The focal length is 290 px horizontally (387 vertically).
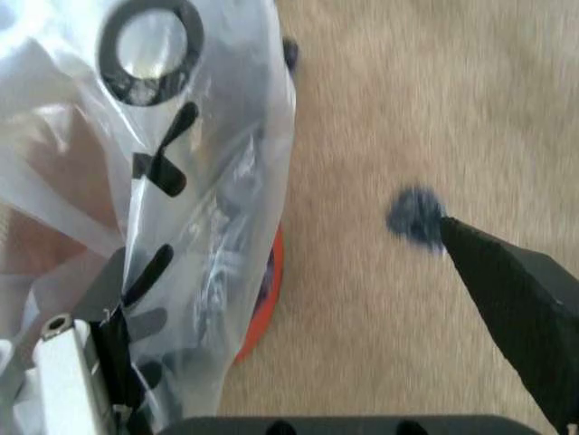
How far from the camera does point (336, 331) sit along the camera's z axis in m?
0.335

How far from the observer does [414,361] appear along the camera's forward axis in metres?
0.317

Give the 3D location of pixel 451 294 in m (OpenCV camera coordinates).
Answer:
(0.184, 0.064, 0.327)

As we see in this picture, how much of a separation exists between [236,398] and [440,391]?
222 mm

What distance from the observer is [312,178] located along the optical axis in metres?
0.379

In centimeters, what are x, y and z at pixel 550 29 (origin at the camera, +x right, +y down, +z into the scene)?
(34.0, -18.3, 37.6)

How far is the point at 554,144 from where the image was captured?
1.133 feet

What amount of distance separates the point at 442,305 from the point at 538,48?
28.4 cm

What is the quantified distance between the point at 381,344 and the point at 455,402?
8.4 cm

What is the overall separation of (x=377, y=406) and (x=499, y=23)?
1.315ft

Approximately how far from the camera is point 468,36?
0.390 m

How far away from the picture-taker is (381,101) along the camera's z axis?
387 millimetres

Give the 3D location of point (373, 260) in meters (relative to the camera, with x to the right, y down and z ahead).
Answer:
(0.101, 0.037, 0.347)

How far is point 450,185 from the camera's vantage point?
0.351 meters

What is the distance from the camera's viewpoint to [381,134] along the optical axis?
1.237ft

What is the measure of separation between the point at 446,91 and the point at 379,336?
0.820 feet

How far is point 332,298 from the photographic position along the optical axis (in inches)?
13.54

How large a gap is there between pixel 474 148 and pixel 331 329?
9.50 inches
